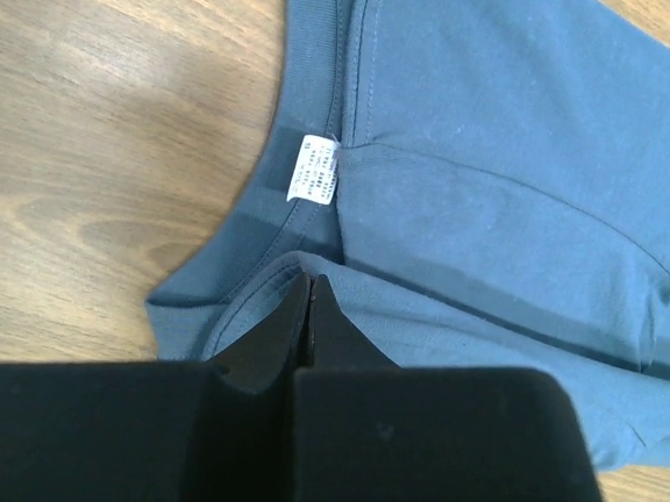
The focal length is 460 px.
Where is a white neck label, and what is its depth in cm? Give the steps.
Location: (316, 167)
Edge pixels: (308, 200), (324, 138)
Apparent size = sqrt((324 - 308)^2 + (200 - 138)^2) = 64 px
True size ≈ 2.5 cm
Distance from the camera = focal length * true size / apparent size = 460 * 2.5 / 64 = 18.0 cm
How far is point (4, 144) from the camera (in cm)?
15.5
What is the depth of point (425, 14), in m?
0.185
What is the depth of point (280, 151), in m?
0.179
